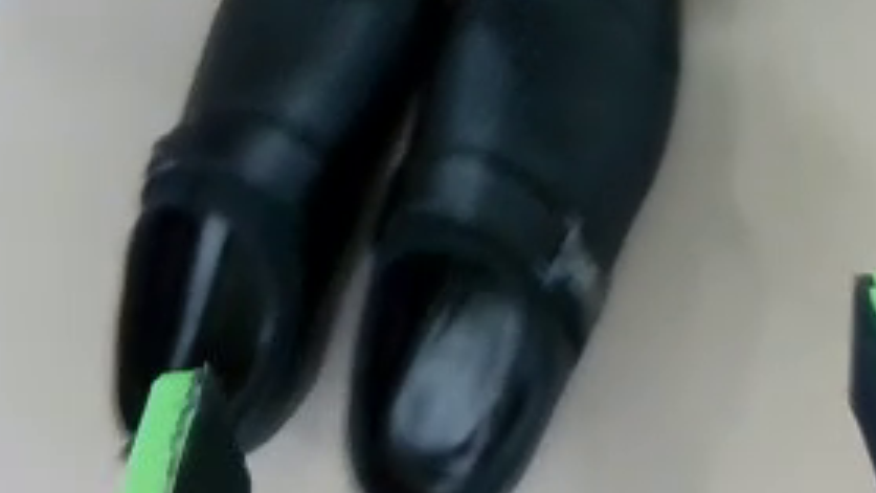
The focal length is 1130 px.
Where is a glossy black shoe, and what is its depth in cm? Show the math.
Position in the image: (544, 127)
Endpoints: (412, 144), (633, 217)
Size in pixels = sqrt((633 - 412)**2 + (217 - 144)**2) = 233 px
Actual size ~ 8.4 cm
Depth = focal length * actual size / size in pixels = 1130 * 8.4 / 233 = 40.7 cm
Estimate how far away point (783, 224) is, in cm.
41.4
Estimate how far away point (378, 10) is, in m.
0.408
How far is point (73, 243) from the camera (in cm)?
50.5
